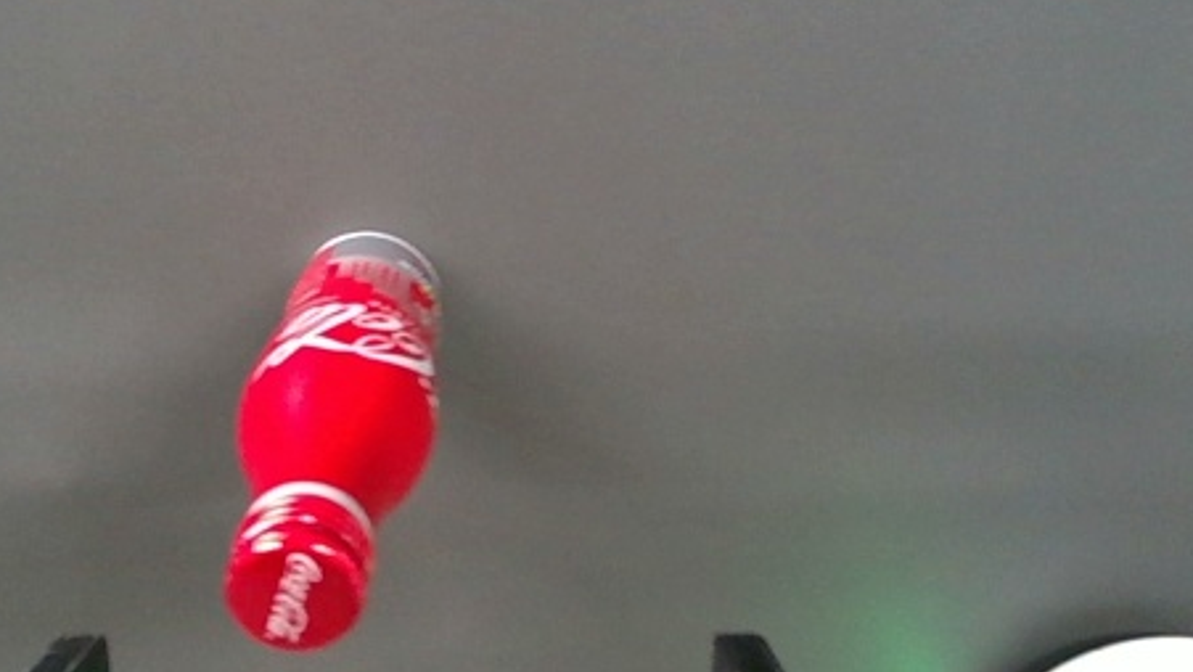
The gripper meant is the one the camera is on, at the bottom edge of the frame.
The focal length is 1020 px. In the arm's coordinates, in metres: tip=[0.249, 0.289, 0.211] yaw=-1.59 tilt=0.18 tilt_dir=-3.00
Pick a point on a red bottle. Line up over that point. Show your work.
Red bottle: pixel (337, 406)
Going straight down, the gripper lands at: (415, 357)
Gap right in the image: about -0.019 m
Gap up in the image: about -0.001 m
Image right, in the arm's axes = (cos(yaw), sin(yaw)) = (cos(-1.59), sin(-1.59)) = (-0.019, -1.000)
Image up, in the arm's axes = (-sin(yaw), cos(yaw)) = (1.000, -0.019)
Move = gap right * image right + gap up * image up = -0.019 * (-0.019, -1.000) + (-0.001) * (1.000, -0.019) = (-0.001, 0.019) m
Target = tip + move = (0.249, 0.289) + (-0.001, 0.019) = (0.248, 0.308) m
Length of the move = sqrt((-0.001)^2 + 0.019^2) = 0.019 m
Lined up before moving (within 0.02 m)? 0.019 < 0.02, so yes
